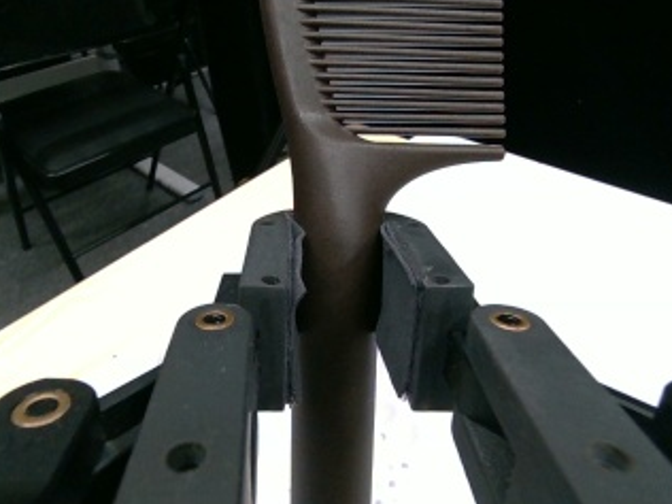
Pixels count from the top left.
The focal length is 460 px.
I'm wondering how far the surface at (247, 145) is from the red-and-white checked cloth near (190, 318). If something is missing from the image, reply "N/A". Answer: N/A
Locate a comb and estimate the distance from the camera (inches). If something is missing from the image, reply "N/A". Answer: (337, 230), 3.9 inches
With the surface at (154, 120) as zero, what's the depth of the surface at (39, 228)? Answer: ~13.3 inches
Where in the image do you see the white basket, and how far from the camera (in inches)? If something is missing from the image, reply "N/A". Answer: N/A
